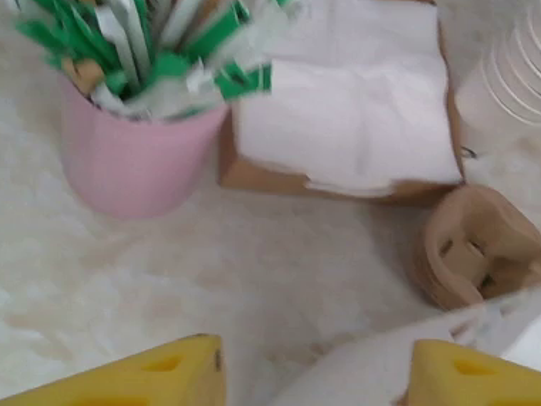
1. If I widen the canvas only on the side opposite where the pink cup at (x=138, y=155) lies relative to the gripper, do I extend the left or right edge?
right
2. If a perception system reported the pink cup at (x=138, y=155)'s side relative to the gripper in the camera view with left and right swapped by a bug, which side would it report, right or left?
right
